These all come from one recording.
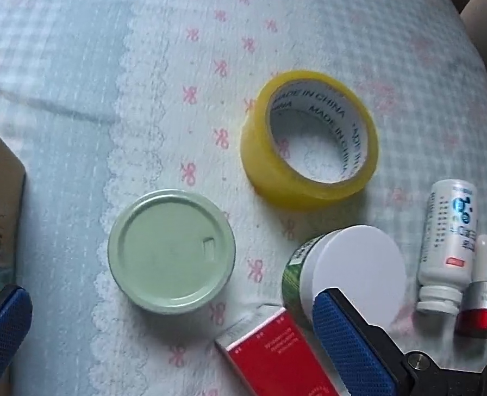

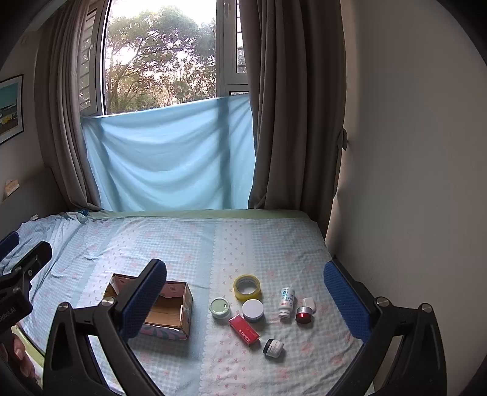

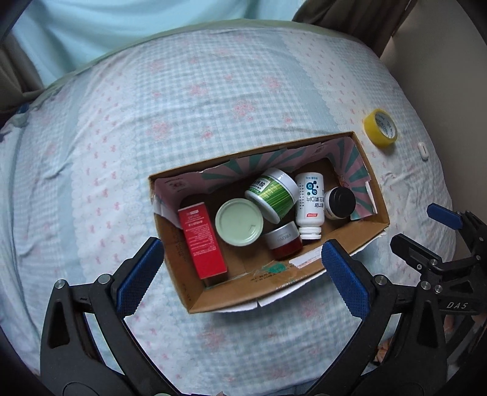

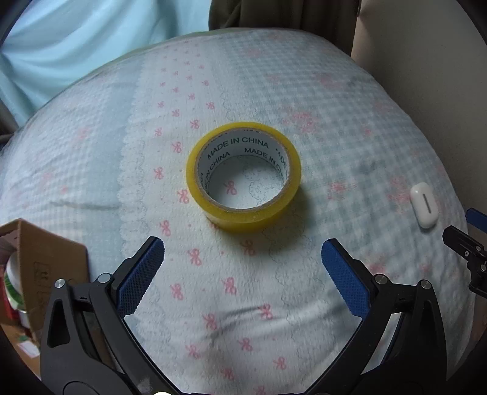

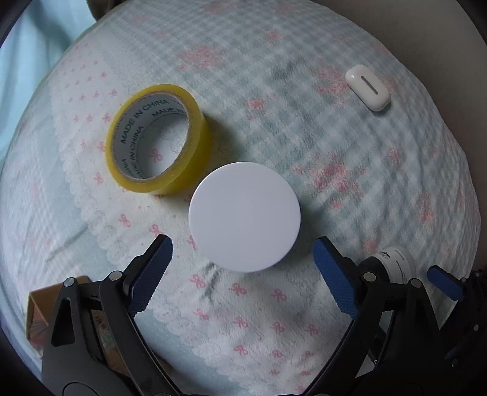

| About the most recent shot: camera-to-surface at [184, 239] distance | 6 inches. |
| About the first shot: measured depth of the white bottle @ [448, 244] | 9 inches. |
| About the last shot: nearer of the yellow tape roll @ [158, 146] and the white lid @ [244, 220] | The white lid. |
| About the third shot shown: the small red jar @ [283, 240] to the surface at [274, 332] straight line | 7 inches. |
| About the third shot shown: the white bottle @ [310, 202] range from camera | 11 inches. |
